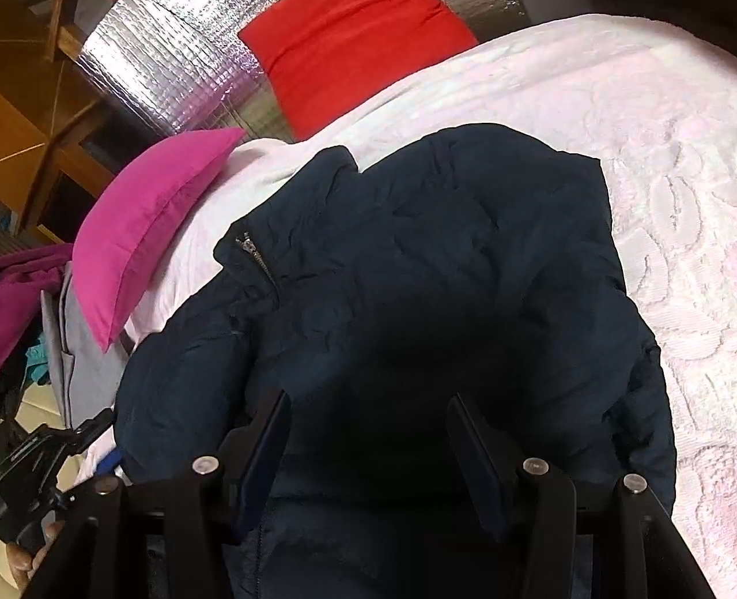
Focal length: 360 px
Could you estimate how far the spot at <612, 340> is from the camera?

Looks like 11.5 centimeters.

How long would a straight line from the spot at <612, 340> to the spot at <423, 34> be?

roughly 61.5 centimeters

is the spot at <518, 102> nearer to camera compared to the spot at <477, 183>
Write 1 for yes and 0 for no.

0

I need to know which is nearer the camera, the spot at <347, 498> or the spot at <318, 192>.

It's the spot at <347, 498>.

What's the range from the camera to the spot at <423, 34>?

Depth: 49.4 centimeters.

